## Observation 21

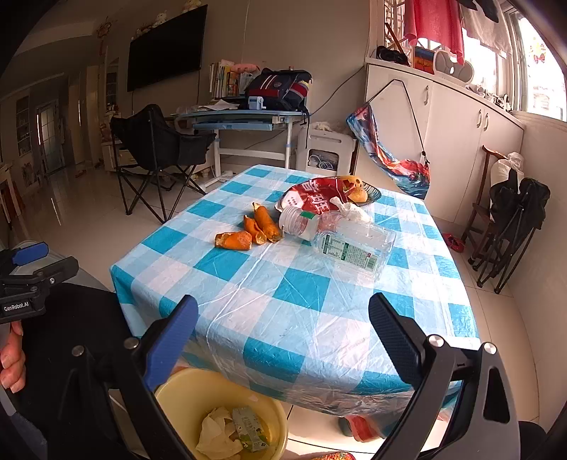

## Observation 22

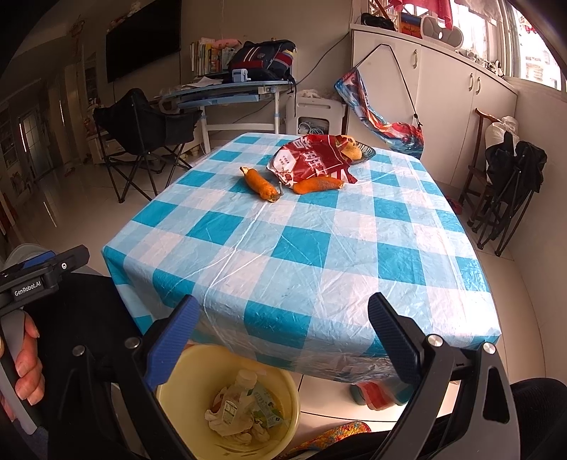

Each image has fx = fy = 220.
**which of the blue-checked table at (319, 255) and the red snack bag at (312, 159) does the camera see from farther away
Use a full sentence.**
Of the blue-checked table at (319, 255) and the red snack bag at (312, 159), the camera is farther from the red snack bag.

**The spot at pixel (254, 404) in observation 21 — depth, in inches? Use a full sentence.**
The distance from the camera to the spot at pixel (254, 404) in observation 21 comes out to 13.8 inches.

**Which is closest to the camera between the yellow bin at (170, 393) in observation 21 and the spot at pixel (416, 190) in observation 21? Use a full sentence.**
Comparing the yellow bin at (170, 393) in observation 21 with the spot at pixel (416, 190) in observation 21, the nearer to the camera is the yellow bin at (170, 393) in observation 21.

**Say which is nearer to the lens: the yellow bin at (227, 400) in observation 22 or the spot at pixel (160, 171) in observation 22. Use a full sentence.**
The nearer to the camera, of the yellow bin at (227, 400) in observation 22 and the spot at pixel (160, 171) in observation 22, is the yellow bin at (227, 400) in observation 22.

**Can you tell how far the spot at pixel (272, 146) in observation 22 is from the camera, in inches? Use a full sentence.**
The depth of the spot at pixel (272, 146) in observation 22 is 19.0 inches.

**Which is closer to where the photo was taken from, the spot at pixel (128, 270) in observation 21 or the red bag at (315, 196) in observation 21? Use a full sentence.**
Comparing the spot at pixel (128, 270) in observation 21 and the red bag at (315, 196) in observation 21, the smaller distance from the camera belongs to the spot at pixel (128, 270) in observation 21.

